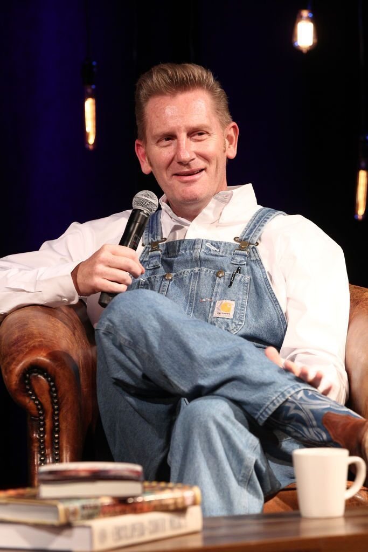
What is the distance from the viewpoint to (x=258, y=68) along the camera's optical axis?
748 cm

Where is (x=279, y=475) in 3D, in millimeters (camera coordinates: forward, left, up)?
(3094, -195, -405)

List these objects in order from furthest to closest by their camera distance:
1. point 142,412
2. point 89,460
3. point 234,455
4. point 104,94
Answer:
point 104,94 → point 89,460 → point 142,412 → point 234,455

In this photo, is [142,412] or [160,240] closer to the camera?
[142,412]

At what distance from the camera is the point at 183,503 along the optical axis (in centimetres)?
186

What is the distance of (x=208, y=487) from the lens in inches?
104

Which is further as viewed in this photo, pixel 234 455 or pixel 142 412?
pixel 142 412

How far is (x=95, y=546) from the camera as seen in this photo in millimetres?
1656

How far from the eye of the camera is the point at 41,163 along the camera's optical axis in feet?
20.9

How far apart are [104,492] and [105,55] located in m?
5.46

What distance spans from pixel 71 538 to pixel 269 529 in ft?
1.21

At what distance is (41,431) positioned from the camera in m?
3.45

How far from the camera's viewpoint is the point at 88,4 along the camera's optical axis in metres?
6.89

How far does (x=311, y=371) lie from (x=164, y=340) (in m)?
0.28

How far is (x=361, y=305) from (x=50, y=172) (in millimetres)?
2666

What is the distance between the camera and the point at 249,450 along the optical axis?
2.81m

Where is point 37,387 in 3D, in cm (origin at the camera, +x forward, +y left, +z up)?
(343, 33, -25)

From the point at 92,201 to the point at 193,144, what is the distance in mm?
2345

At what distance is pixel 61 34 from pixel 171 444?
158 inches

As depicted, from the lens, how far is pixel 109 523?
1.70 metres

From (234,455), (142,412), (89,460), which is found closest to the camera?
(234,455)

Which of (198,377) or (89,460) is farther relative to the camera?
(89,460)

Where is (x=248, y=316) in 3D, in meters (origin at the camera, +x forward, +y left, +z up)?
(3.99, -0.17, -0.11)
